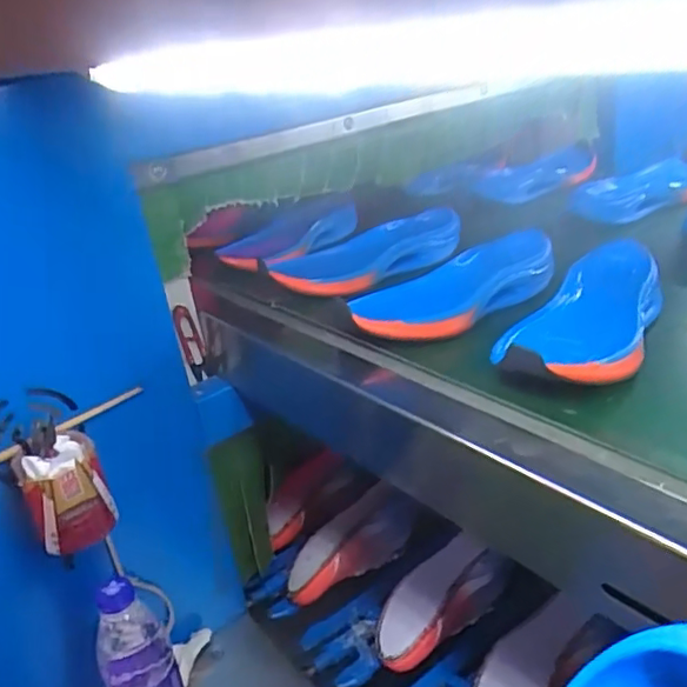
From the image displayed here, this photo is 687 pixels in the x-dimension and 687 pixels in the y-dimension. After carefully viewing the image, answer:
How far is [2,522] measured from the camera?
617mm

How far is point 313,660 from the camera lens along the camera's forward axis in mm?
764

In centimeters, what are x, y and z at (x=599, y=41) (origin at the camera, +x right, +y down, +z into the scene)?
(34.5, -40.7, 89.0)

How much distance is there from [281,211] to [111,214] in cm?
22.7

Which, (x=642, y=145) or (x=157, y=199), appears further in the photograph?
(x=642, y=145)

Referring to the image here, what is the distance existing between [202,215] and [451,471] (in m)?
0.390

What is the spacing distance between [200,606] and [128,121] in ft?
1.786

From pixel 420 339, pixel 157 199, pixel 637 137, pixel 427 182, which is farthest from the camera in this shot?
pixel 637 137

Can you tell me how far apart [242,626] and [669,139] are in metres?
0.981

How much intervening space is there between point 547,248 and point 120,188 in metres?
0.399

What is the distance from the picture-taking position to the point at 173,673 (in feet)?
2.011

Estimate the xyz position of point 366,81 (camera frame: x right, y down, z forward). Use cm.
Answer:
(2.4, -27.0, 68.1)

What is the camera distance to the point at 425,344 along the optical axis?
0.568 metres

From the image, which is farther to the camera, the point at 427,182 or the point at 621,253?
the point at 427,182

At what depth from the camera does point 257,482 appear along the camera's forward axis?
824 millimetres

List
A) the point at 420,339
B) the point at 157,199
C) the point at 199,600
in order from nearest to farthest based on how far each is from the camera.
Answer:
the point at 420,339, the point at 157,199, the point at 199,600

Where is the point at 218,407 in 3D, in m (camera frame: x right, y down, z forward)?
(-0.135, 0.069, 0.709)

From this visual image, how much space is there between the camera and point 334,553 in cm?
84.2

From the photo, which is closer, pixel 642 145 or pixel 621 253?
pixel 621 253

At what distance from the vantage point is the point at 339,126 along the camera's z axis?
0.735 meters

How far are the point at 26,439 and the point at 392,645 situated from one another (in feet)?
1.489

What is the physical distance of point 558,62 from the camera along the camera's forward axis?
2.904 feet

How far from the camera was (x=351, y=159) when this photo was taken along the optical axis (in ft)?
2.464
